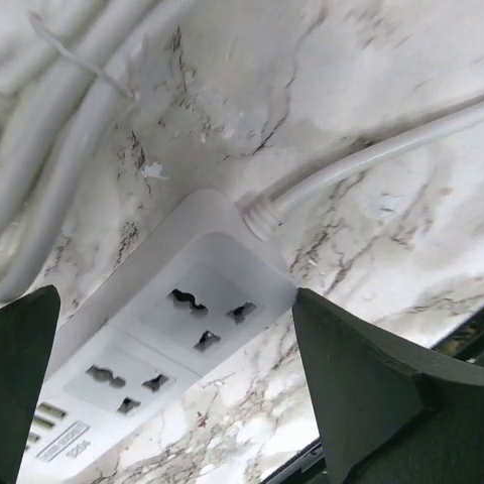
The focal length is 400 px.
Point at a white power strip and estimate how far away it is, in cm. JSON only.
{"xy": [202, 286], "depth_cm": 13.5}
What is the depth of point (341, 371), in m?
0.102
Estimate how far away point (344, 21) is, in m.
0.125
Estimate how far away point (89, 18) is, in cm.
9.4
